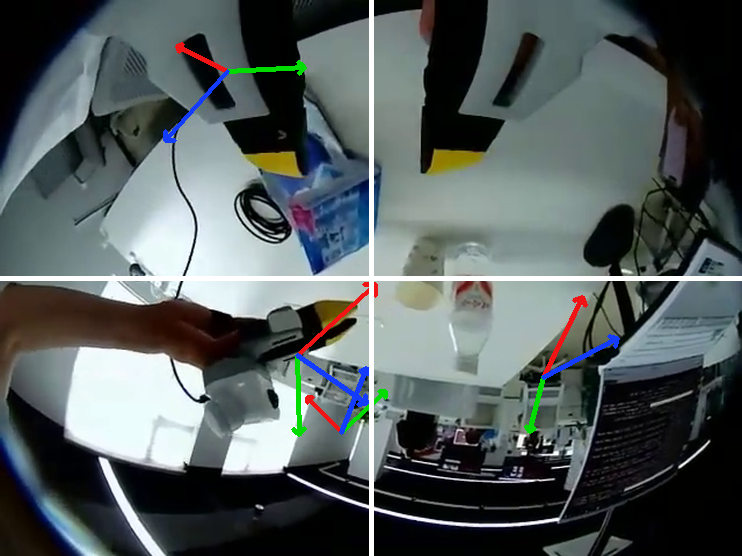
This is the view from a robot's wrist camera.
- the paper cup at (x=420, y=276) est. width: 53 mm
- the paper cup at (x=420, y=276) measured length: 96 mm
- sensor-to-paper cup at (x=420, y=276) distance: 284 mm
